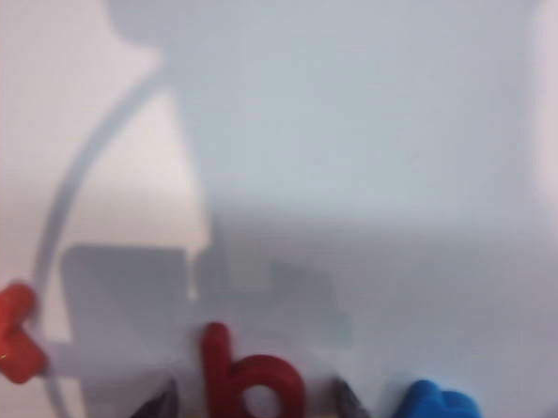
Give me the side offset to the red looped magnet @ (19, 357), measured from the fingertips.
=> Left: 6 centimetres
